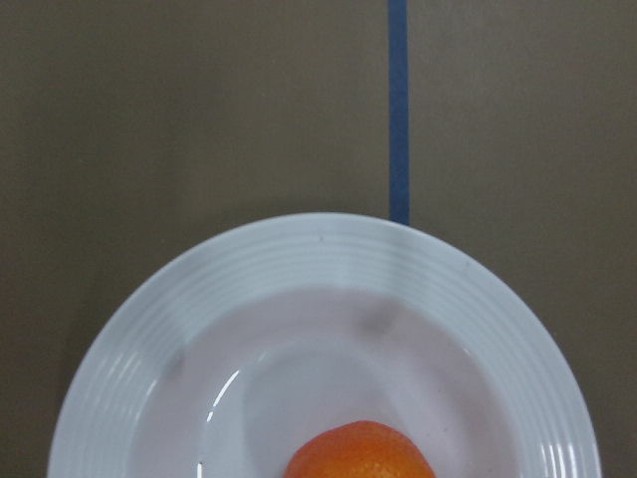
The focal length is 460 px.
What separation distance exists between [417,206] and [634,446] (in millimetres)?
152

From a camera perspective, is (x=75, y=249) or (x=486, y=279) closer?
(x=486, y=279)

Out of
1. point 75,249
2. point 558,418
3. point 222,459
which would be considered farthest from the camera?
point 75,249

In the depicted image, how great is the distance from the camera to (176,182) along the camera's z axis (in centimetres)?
23.4

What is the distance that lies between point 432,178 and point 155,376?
0.159m

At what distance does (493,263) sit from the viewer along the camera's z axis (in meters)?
0.228

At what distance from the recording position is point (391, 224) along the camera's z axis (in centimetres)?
19.1

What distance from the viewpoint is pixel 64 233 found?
230 mm

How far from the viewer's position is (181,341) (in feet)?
0.636

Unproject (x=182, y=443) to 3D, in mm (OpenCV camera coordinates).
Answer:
(-59, 88, 202)

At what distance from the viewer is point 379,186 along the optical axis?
0.766 ft

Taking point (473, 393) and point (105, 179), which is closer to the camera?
point (473, 393)

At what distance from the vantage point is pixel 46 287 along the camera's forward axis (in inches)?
8.92

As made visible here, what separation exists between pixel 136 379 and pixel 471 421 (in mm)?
143

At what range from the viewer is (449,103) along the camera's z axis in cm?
24.0

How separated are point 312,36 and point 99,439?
0.215m

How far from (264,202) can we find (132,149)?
7.3cm

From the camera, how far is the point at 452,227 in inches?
9.08

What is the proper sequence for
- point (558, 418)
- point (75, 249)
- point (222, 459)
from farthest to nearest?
point (75, 249), point (222, 459), point (558, 418)

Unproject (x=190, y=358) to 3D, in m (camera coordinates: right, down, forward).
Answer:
(-0.055, 0.050, 0.197)

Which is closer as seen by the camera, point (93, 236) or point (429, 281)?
point (429, 281)

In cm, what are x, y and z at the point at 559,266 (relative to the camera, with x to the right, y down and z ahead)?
(11.9, 1.2, 22.8)

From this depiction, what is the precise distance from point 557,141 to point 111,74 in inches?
9.20
